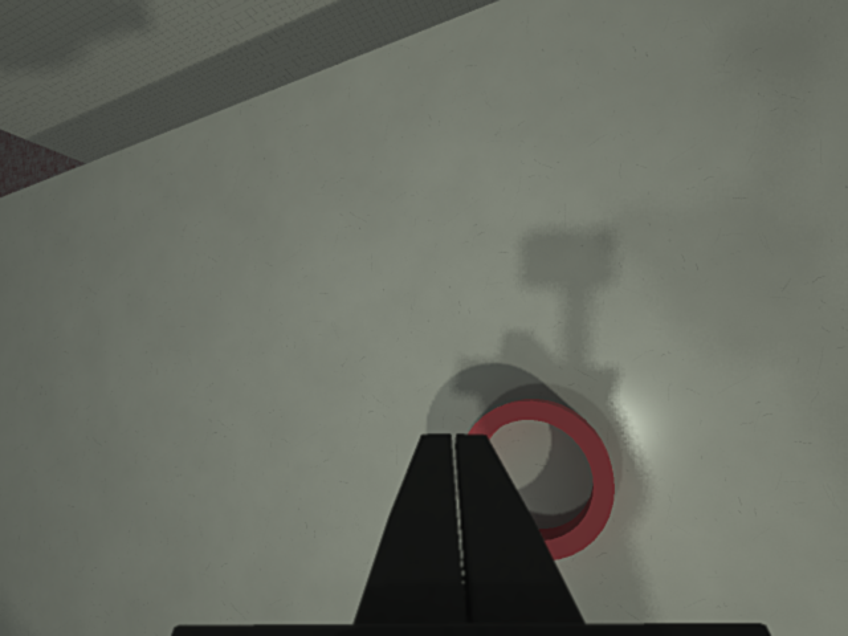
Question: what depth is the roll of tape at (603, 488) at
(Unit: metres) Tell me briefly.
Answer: 0.295 m from the camera.

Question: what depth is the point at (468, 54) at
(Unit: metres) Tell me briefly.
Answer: 0.379 m from the camera.

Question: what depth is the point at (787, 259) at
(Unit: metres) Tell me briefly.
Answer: 0.295 m from the camera.

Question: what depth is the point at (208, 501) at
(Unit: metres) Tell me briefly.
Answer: 0.420 m from the camera.

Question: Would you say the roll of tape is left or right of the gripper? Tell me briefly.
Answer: My answer: right.

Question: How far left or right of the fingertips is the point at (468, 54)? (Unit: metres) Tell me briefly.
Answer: That's 0.033 m right.

